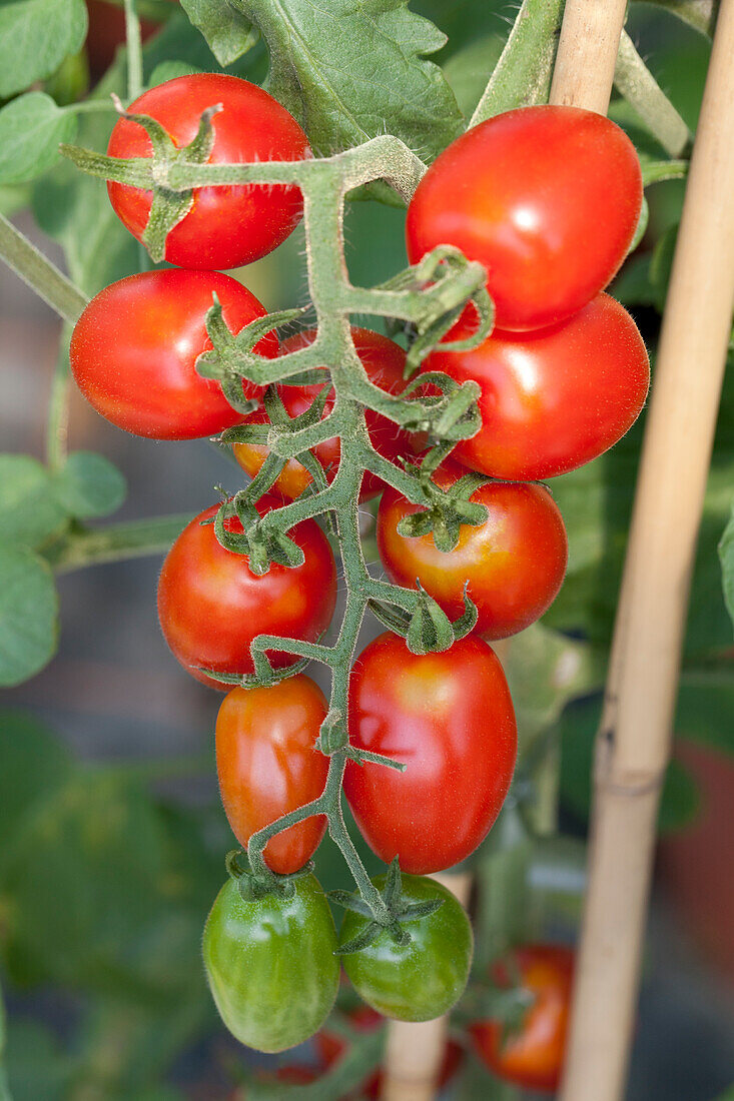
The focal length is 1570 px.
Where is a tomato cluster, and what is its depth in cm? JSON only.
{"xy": [495, 560], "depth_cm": 28.1}
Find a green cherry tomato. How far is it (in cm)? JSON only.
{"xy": [272, 964], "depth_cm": 28.5}
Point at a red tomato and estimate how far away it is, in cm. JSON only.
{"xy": [432, 749], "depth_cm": 28.1}
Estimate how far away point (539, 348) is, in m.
0.261
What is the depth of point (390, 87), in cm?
31.0
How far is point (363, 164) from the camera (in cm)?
25.4
